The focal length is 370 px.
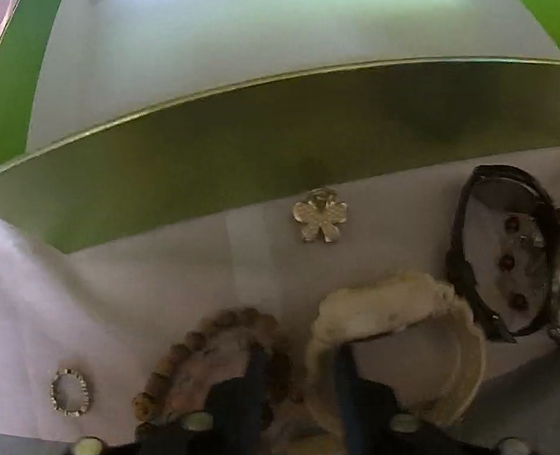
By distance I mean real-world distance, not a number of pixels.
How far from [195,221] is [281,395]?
0.078 m

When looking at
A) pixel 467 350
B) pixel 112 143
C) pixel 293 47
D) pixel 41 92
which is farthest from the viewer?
pixel 293 47

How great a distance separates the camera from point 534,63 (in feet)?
0.302

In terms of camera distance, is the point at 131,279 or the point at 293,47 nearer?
the point at 131,279

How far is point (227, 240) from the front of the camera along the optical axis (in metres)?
0.148

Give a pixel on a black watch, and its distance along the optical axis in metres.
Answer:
(484, 252), 0.143 metres

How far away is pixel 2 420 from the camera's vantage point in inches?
4.78

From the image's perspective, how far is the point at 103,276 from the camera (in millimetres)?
144

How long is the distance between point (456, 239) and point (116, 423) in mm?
159

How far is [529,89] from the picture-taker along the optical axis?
0.351 ft

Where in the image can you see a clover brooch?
(321, 220)

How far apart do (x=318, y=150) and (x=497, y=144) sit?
0.093 metres

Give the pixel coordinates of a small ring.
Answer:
(71, 391)

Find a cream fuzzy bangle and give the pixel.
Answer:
(393, 299)

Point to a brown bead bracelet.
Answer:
(234, 334)

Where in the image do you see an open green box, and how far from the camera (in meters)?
[238,133], 0.104 meters

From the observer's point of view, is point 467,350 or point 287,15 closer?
point 467,350

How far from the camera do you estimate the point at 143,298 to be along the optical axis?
0.462ft

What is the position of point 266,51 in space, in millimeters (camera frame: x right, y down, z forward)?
(-8, -96, 184)

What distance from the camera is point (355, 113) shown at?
0.108 metres

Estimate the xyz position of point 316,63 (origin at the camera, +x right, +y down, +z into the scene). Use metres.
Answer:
(0.018, -0.087, 0.180)

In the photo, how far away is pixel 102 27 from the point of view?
20.1 cm

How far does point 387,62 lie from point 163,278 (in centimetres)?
11.4
